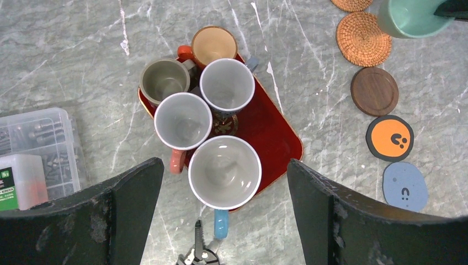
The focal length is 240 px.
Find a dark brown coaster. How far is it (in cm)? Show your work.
Pixel: (374, 86)
Opposite edges: (375, 67), (375, 116)
Apparent span = 116 - 67 = 49 px
Actual span ~ 8.9 cm
Distance from the camera = focal length * actual span / apparent span = 240 * 8.9 / 49 = 43.6 cm
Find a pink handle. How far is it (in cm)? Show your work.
Pixel: (177, 157)
Opposite edges: (175, 173), (179, 150)
Apparent span = sqrt((179 - 175)**2 + (173 - 150)**2) = 23 px
Actual span ~ 2.9 cm
Distance from the camera = focal length * actual span / apparent span = 240 * 2.9 / 23 = 30.3 cm
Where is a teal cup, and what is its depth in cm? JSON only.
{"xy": [408, 20], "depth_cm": 35.3}
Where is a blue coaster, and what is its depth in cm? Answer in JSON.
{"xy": [403, 183], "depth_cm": 40.4}
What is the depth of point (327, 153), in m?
0.397
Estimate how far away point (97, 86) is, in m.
0.364
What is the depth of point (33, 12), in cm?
36.7
